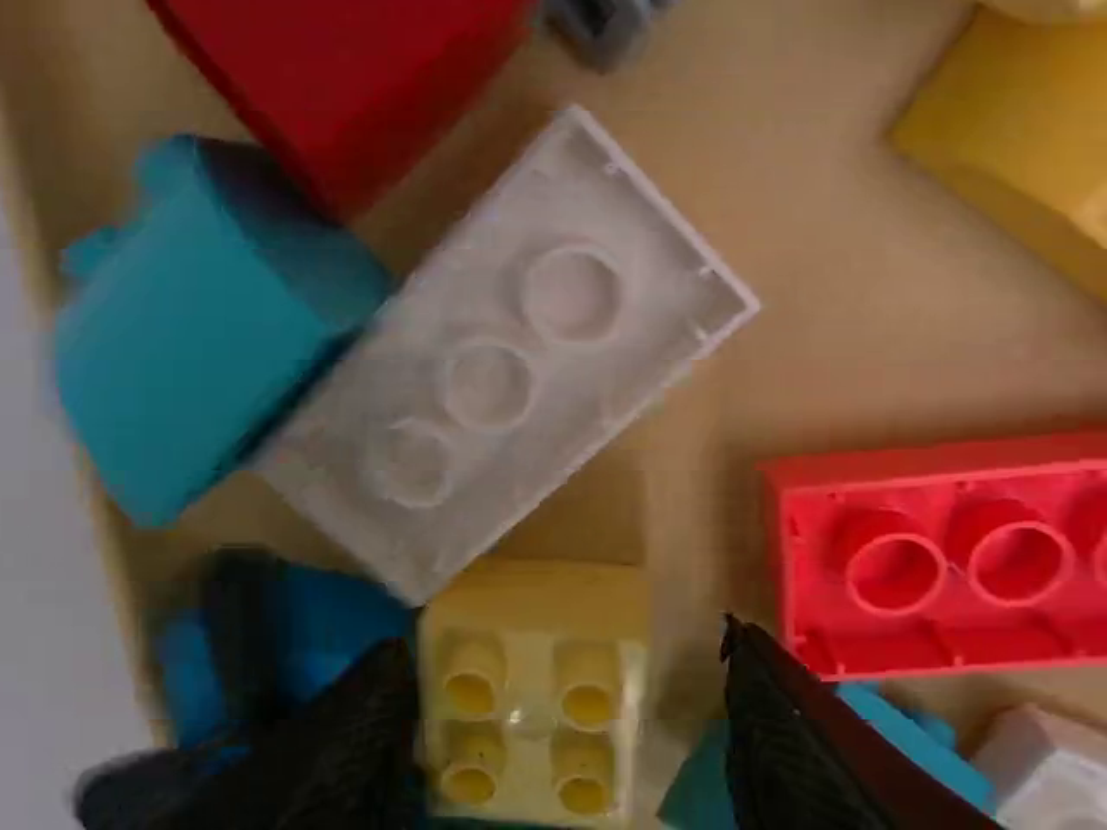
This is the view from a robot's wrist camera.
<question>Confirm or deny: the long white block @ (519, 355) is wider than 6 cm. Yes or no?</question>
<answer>no</answer>
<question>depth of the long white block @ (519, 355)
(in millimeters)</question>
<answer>approx. 86 mm</answer>
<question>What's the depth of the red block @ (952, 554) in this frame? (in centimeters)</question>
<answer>approx. 9.3 cm</answer>
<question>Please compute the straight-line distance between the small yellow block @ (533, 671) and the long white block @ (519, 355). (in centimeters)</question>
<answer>approx. 4.1 cm</answer>
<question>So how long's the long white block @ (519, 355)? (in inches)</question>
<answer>approx. 2.5 in</answer>
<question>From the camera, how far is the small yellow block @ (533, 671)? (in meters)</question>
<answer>approx. 0.087 m</answer>
